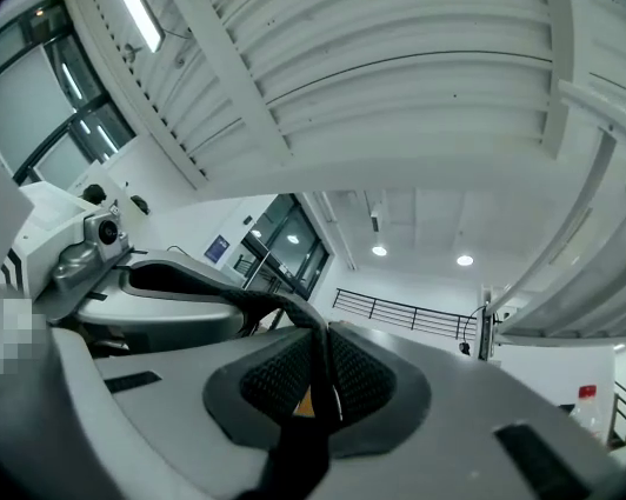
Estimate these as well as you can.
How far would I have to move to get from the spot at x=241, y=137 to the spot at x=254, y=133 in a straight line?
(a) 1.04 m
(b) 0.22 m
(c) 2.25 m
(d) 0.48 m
d
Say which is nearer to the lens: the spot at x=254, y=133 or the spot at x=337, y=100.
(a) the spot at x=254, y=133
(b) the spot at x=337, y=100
b
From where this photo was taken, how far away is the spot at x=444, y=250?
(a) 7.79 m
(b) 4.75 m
b
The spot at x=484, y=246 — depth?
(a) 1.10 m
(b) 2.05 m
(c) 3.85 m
c
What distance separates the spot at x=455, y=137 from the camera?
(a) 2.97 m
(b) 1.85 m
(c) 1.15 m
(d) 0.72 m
d
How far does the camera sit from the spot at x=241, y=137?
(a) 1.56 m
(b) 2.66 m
a
